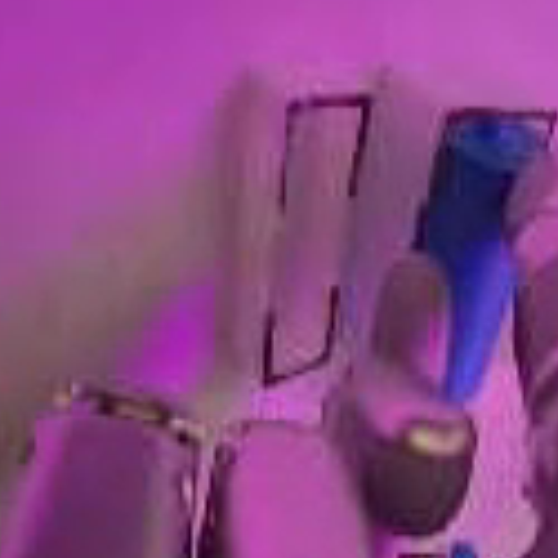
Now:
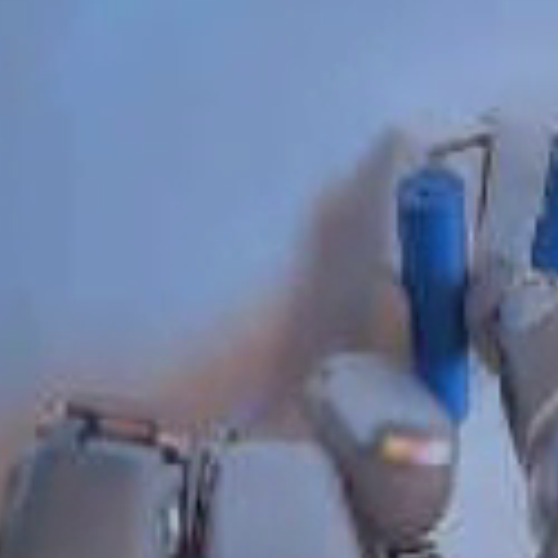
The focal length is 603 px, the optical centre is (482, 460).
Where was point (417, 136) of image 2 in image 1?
[284, 81]
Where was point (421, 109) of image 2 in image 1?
[299, 52]
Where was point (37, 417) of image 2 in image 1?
out of view
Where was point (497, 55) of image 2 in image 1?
[399, 7]
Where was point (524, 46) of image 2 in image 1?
[434, 4]
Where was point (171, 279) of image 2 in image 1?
out of view
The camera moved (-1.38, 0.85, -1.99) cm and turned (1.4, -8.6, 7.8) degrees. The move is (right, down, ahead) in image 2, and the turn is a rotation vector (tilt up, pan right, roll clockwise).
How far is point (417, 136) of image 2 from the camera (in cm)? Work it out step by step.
Same point in image 1: (284, 81)
Lens distortion: too large to triangulate
Depth ≈ 13.2 cm
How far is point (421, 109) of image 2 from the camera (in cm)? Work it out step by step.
Same point in image 1: (299, 52)
Lens distortion: too large to triangulate
Depth ≈ 12.9 cm
